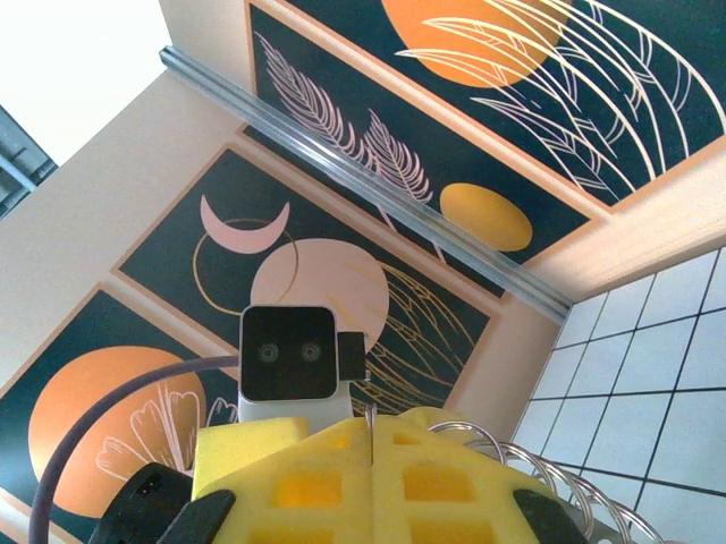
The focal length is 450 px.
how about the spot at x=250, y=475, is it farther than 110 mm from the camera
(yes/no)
No.
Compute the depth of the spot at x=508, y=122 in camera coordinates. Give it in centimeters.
59.6 cm or so.
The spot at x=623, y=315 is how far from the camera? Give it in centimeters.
Looks like 65.1 cm.
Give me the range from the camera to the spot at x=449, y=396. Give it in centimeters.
I'd say 80.2 cm.
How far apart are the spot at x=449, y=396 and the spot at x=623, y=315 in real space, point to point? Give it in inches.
Somewhere around 12.4 in.
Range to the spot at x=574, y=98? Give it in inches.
It's 20.3 in away.
